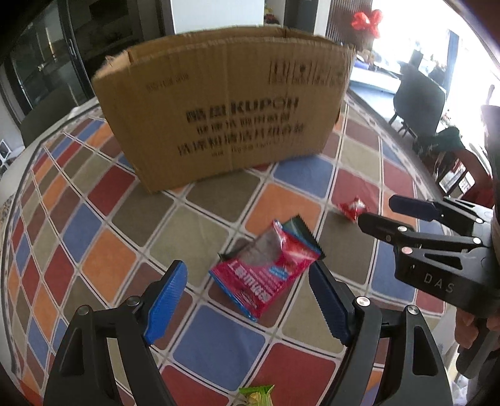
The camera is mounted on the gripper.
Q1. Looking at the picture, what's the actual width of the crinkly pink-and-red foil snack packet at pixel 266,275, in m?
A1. roughly 0.049 m

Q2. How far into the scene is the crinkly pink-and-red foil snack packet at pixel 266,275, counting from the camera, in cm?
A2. That's 14.4 cm.

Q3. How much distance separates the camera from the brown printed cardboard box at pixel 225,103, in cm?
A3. 13.7 cm from the camera.

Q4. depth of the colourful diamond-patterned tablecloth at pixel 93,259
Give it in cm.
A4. Somewhere near 16.8 cm.

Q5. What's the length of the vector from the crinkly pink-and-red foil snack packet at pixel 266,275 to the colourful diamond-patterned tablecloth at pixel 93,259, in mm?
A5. Around 198 mm.

